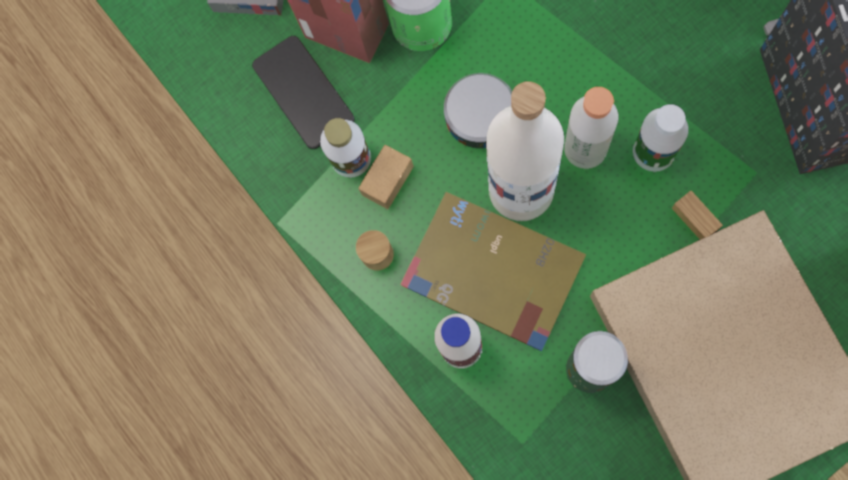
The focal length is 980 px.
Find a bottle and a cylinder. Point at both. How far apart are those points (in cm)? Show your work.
Bottle: pixel (591, 128), depth ≈ 103.2 cm
Cylinder: pixel (374, 250), depth ≈ 110.7 cm
Gap in the image plane ≈ 26.7 cm
Depth gap = 110.7 − 103.2 = 7.5 cm
Distance = √(gap in the image plane² + depth gap²) = √(26.7² + 7.5²) = 27.7 cm
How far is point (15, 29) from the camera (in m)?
2.018
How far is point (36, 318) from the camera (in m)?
1.879
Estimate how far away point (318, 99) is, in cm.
118.8
